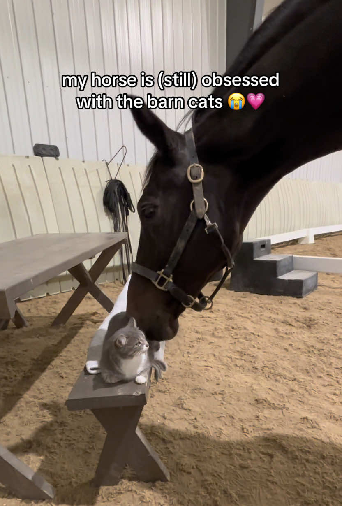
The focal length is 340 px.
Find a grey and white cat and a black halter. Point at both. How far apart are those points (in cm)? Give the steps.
Grey and white cat: at (128, 352), depth ≈ 95.4 cm
Black halter: at (184, 236), depth ≈ 99.5 cm
Offset across the image ≈ 36.4 cm
Depth offset = 99.5 - 95.4 = 4.1 cm
Total distance = sqrt(offset across the image^2 + depth offset^2) = sqrt(36.4^2 + 4.1^2) = 36.6 cm
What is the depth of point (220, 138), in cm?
96.7
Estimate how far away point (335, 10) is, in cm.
85.7
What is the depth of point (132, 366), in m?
0.981
